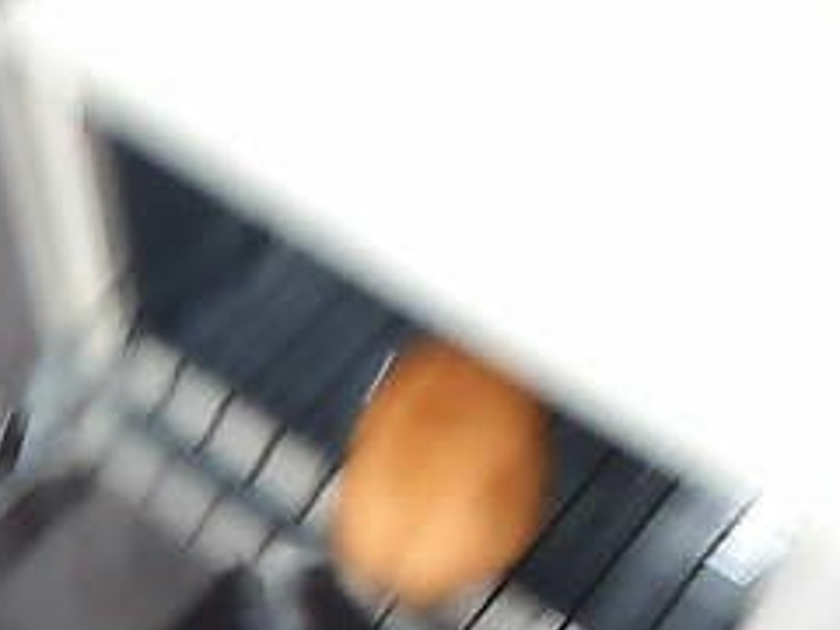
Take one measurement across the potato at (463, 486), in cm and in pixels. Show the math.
Real size ≈ 6.3 cm
Opposite edges: (347, 448), (543, 513)
Apparent size = sqrt((543 - 347)^2 + (513 - 448)^2) = 206 px
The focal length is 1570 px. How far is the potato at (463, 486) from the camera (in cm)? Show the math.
Depth = focal length * real size / apparent size = 1570 * 6.3 / 206 = 48.0 cm
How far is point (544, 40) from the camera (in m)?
0.492
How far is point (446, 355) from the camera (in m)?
0.501
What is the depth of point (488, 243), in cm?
43.8
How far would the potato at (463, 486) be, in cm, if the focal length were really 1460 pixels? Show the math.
Depth = focal length * real size / apparent size = 1460 * 6.3 / 206 = 44.7 cm
